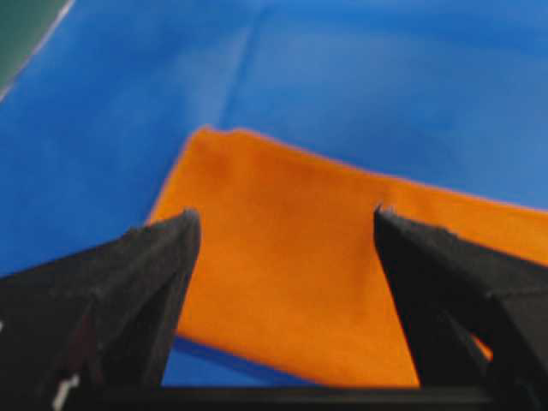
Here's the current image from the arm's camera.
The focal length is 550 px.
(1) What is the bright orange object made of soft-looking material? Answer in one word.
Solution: Cloth
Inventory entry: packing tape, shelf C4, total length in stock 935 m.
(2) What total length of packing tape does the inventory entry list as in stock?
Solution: The entry lists 935 m of packing tape in stock.
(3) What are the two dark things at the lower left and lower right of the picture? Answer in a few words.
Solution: Your gripper's fingers
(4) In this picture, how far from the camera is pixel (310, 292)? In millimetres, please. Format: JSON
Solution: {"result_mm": 322}
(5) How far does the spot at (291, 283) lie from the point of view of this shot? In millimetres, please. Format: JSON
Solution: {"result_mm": 325}
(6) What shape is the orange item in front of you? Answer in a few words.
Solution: Roughly rectangular
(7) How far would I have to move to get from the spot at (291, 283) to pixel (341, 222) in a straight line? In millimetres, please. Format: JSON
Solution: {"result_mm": 53}
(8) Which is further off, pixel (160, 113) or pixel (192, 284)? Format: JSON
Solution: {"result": "pixel (160, 113)"}
